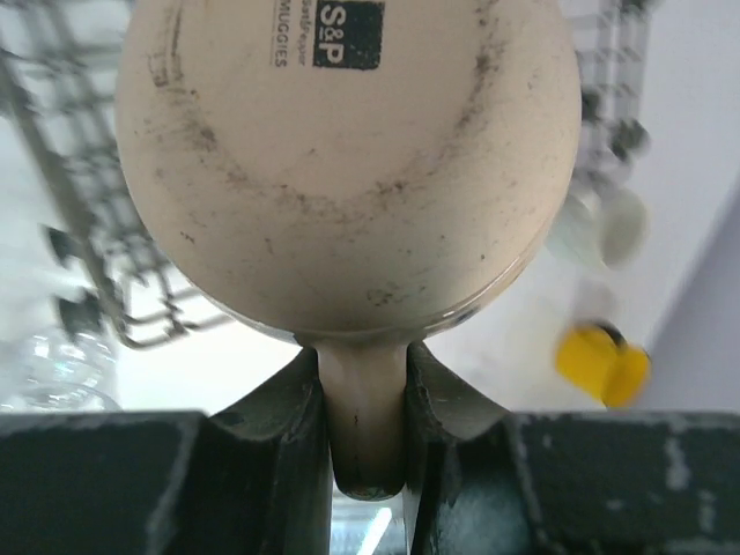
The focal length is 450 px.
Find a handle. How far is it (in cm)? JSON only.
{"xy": [363, 376], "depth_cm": 9.3}
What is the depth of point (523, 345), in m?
0.583
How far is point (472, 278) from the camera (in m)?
0.079
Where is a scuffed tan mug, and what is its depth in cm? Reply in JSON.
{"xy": [350, 168], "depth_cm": 7.2}
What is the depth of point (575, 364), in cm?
59.1
